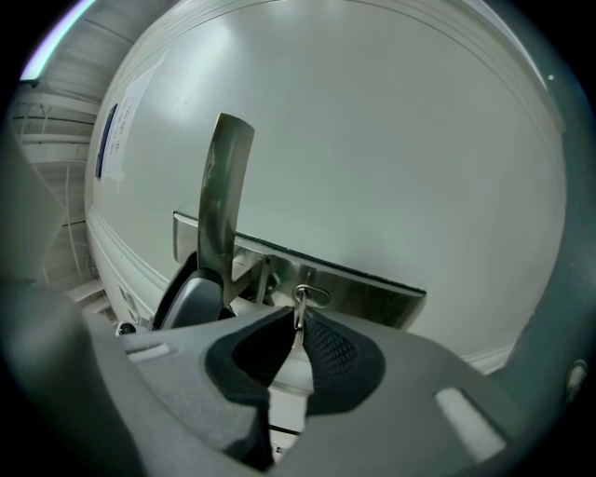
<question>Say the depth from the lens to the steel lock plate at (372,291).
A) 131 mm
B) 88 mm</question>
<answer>A)</answer>
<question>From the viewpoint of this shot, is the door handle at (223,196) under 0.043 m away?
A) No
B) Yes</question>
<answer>A)</answer>
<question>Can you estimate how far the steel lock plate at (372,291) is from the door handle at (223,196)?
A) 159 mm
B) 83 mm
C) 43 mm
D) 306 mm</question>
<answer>A)</answer>
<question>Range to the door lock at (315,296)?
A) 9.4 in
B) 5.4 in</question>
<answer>B)</answer>
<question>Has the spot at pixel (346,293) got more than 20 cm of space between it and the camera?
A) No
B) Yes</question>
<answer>A)</answer>
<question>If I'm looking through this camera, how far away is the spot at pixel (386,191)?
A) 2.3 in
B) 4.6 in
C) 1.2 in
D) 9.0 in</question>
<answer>B)</answer>
